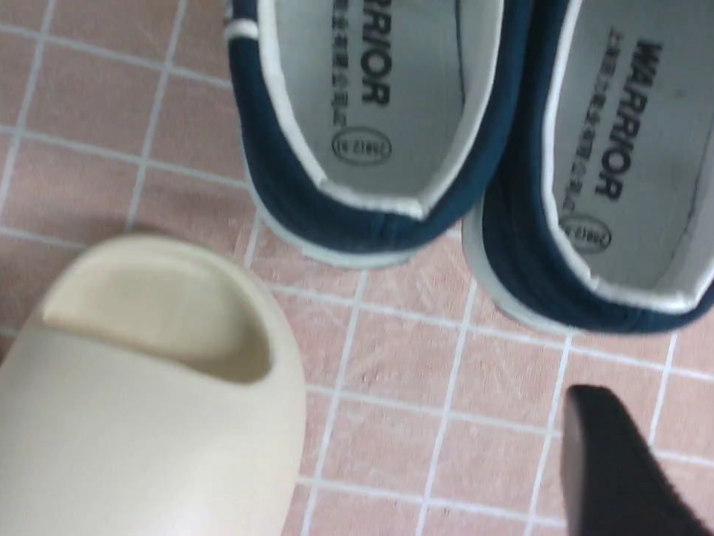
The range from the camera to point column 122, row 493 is 8.3in.
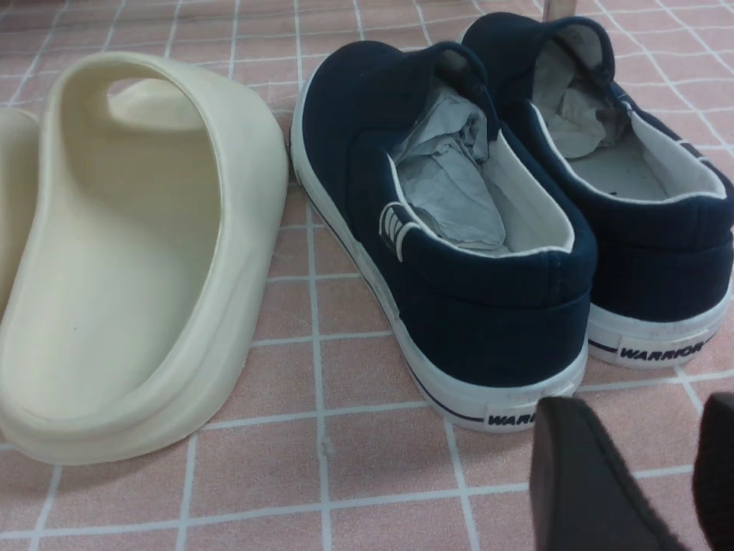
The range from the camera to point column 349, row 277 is 13.5in.
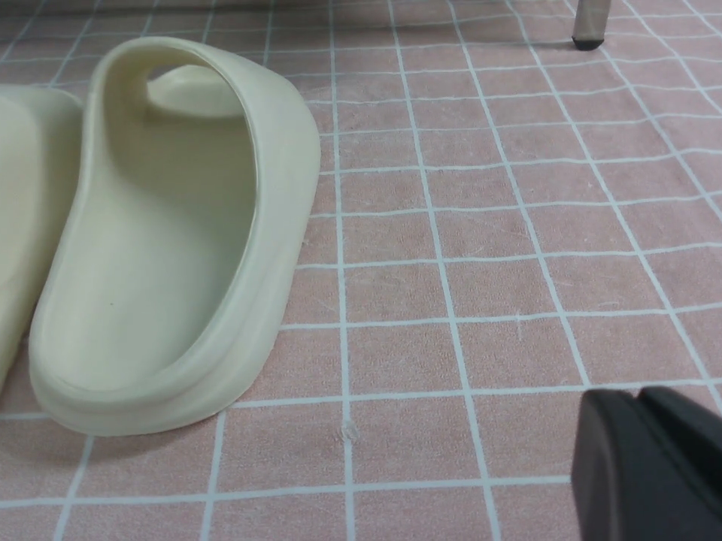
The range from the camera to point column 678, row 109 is 17.6in.
